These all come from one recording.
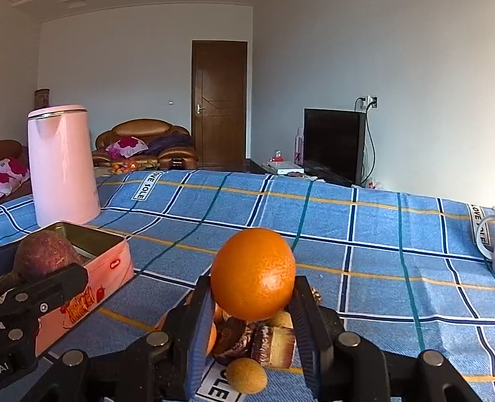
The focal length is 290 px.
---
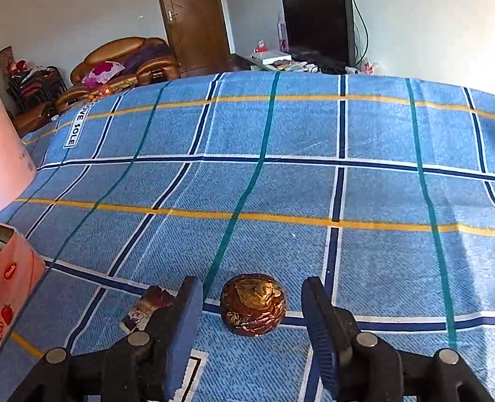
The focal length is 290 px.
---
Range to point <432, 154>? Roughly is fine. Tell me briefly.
Close to 24 cm.
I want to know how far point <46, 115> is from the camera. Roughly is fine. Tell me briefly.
Around 267 cm.
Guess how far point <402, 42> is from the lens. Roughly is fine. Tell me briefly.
Approximately 108 cm.
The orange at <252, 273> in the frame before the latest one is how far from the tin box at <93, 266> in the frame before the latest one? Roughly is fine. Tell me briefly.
About 22 cm apart.
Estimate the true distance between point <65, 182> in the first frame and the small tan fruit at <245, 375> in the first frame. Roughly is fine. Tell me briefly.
~44 cm
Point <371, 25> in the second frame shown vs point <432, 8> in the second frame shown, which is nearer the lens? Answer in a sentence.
Point <432, 8> in the second frame shown is closest.
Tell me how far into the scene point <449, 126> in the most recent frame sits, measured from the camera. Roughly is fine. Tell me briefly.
Somewhere near 24 cm.
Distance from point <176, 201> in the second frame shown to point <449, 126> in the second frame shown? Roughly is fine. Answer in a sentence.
It's about 29 cm.
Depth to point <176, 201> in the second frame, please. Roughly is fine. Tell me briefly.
26 cm from the camera.
